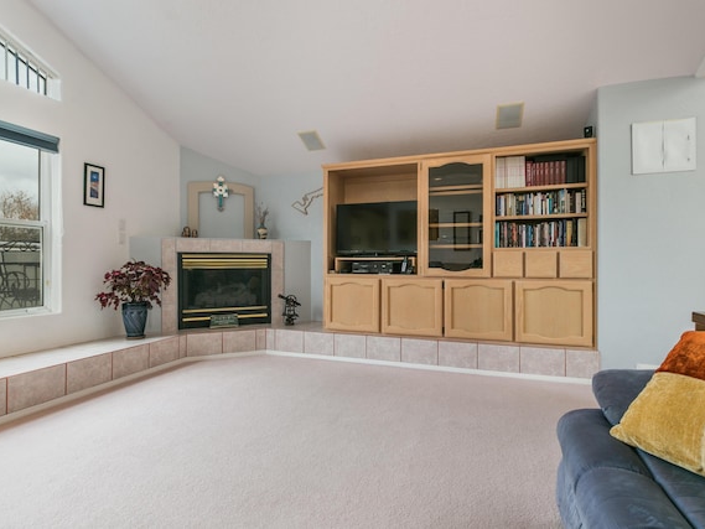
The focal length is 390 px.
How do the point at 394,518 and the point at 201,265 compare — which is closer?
the point at 394,518

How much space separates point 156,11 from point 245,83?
795 mm

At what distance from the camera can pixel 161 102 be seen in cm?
376

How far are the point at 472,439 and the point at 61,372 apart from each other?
2.69 metres

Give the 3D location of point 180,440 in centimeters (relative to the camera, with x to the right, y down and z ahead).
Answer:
(-90, 92, 205)

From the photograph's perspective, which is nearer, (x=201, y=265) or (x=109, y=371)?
(x=109, y=371)

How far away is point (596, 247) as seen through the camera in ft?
10.4

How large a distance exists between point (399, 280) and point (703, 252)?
229cm

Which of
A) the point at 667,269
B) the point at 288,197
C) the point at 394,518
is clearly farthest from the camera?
the point at 288,197

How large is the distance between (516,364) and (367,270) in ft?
5.26

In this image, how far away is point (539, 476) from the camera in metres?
1.71

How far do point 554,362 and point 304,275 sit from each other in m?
2.74

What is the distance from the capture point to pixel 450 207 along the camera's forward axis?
366 centimetres

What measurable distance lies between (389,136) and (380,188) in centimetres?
65

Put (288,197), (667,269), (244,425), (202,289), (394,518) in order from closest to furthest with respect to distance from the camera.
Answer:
(394,518) → (244,425) → (667,269) → (202,289) → (288,197)

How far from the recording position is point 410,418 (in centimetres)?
237

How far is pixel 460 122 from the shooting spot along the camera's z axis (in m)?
3.59

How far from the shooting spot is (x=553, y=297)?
10.8ft

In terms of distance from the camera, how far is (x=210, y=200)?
15.2ft

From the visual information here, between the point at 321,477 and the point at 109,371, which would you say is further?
the point at 109,371

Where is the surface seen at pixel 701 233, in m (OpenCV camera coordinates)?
(2.52, -0.22, 2.84)

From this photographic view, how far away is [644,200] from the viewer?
9.66 ft

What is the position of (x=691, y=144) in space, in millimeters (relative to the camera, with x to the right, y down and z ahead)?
(2447, -867, 2836)
